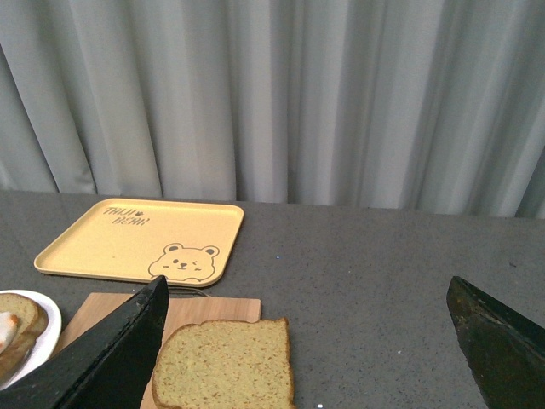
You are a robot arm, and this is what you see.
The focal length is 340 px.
In the gripper's forward direction, the gap from the tips to the plate at x=46, y=342 measures 18.3 cm.
With respect to the gripper tips, the lateral displacement of the plate at x=46, y=342 is 27.2 cm left.
Aligning the fingers with the plate at x=46, y=342, as seen in the wrist camera, takes a vertical move of 26.0 cm down.
